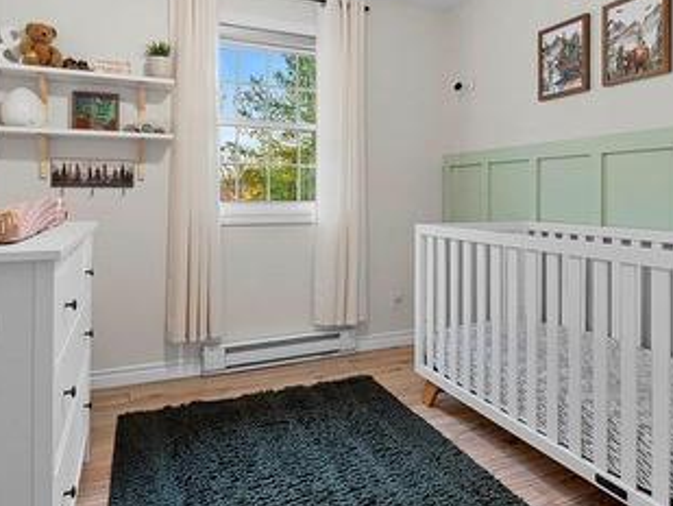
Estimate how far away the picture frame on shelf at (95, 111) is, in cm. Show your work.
Opposite edges: (70, 110), (119, 110)
Physical span ~ 24.7 cm
Apparent span = 119 - 70 = 49 px
Focal length ~ 490 px
Distance = focal length * physical span / apparent span = 490 * 24.7 / 49 = 247.0 cm
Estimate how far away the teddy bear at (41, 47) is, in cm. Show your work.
Opposite edges: (40, 21), (40, 66)
Physical span ~ 20.9 cm
Apparent span = 66 - 21 = 45 px
Distance = focal length * physical span / apparent span = 490 * 20.9 / 45 = 227.6 cm
